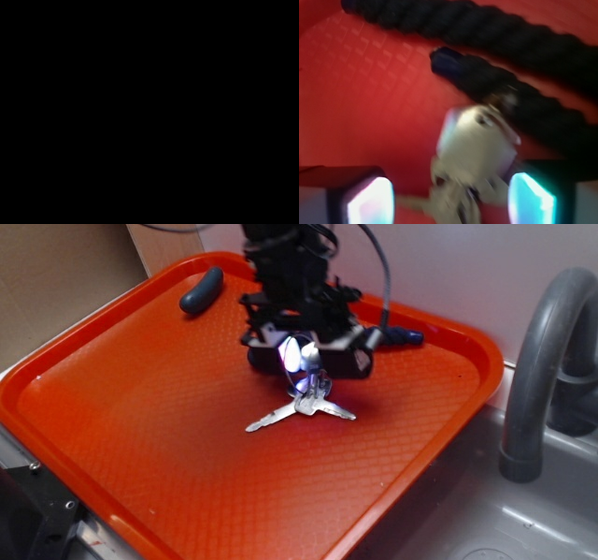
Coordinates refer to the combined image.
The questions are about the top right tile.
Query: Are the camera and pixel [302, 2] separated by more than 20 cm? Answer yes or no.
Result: No
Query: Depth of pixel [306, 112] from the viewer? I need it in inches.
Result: 3.9
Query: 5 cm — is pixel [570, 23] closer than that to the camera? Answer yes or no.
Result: No
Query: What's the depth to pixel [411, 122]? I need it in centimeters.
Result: 8.7
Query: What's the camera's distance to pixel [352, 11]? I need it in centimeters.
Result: 8.3
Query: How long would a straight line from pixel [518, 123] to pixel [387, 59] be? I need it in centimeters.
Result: 6.9
